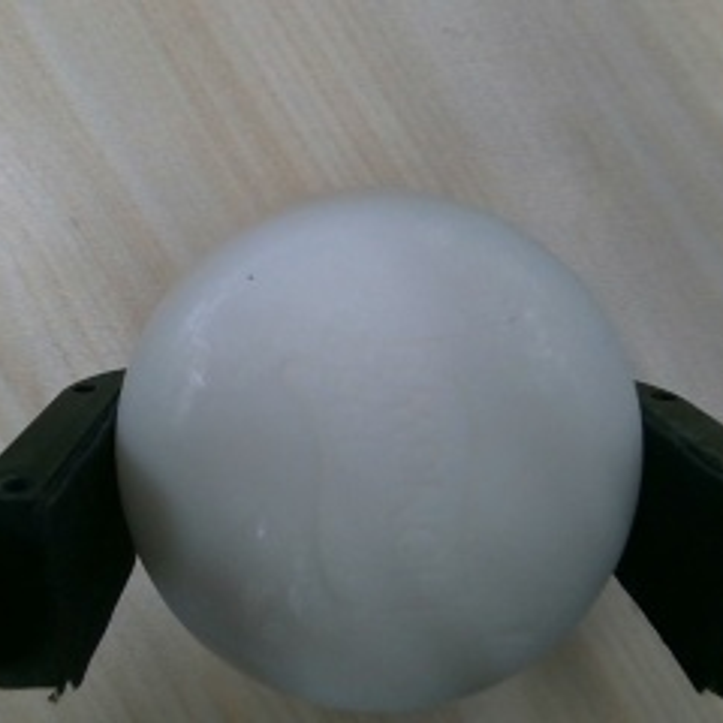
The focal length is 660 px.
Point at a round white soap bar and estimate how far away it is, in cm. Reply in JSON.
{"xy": [381, 429], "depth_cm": 7.0}
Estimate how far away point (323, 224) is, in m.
0.074
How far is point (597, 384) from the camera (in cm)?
7.4
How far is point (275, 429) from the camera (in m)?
0.071
